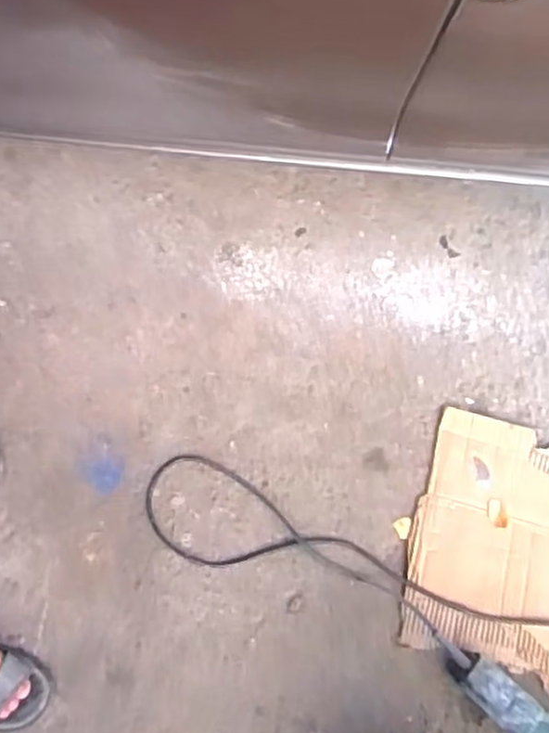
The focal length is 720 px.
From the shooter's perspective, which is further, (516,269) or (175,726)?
(516,269)

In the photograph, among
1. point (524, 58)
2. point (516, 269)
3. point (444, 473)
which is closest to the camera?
point (524, 58)

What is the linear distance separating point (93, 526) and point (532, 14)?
0.877 metres

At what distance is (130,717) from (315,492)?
1.369 ft

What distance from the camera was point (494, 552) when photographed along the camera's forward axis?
1.104m

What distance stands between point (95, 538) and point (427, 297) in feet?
2.187

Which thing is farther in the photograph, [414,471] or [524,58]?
[414,471]

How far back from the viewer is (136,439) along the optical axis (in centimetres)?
112.5

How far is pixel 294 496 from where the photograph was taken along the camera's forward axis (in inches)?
43.78

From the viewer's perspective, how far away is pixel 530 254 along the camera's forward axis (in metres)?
1.272

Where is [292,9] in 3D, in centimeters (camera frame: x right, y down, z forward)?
(1.8, -42.8, 85.1)

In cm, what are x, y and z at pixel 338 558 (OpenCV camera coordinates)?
(8.8, 28.0, 108.1)

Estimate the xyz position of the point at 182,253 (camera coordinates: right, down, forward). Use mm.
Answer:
(-164, -195, 1216)

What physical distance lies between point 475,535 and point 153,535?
48.1cm

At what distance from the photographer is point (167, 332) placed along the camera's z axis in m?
1.177

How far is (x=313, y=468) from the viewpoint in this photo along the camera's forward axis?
3.700 ft

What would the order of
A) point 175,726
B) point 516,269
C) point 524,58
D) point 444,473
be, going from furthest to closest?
1. point 516,269
2. point 444,473
3. point 175,726
4. point 524,58

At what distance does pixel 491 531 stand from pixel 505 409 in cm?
19.2

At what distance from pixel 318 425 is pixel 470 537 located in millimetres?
277

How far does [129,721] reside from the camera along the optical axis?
101.7 centimetres

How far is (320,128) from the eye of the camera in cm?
88.1

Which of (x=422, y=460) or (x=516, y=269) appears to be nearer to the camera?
(x=422, y=460)

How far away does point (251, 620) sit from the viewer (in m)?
1.063
